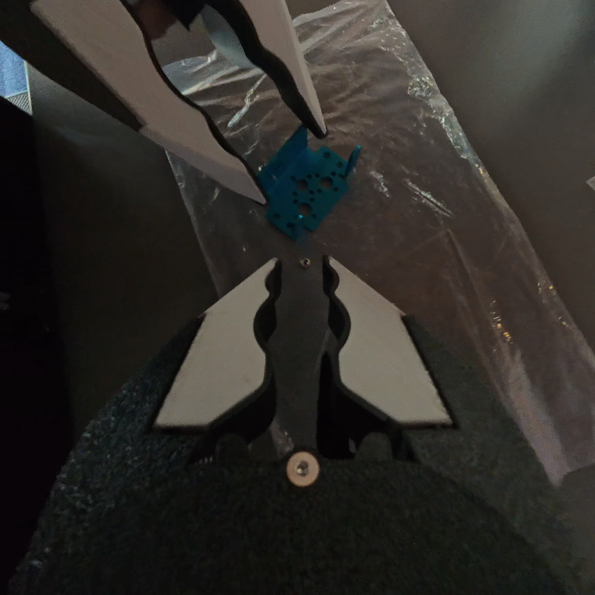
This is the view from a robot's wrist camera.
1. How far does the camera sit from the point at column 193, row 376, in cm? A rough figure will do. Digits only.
8
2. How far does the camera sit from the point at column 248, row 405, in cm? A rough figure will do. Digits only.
7
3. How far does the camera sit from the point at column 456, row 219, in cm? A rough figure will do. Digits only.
16
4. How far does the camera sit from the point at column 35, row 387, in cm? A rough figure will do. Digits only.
16
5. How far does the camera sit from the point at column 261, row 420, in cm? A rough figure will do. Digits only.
8
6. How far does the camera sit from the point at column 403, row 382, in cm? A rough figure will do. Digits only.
7
